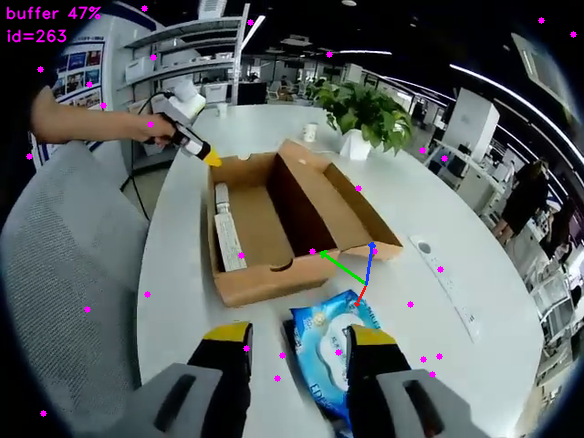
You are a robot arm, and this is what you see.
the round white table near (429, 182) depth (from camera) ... 710 millimeters
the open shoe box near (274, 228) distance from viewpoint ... 365 millimeters
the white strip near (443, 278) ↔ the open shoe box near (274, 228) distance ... 387 millimeters
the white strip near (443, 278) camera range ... 337 millimeters
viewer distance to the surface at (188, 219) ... 352 millimeters
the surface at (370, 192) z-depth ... 526 millimeters
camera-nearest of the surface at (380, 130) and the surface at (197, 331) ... the surface at (197, 331)
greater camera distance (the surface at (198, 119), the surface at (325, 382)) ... the surface at (198, 119)
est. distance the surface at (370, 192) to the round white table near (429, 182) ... 439 millimeters
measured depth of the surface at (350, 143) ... 625 millimeters
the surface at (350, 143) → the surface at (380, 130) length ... 125 millimeters
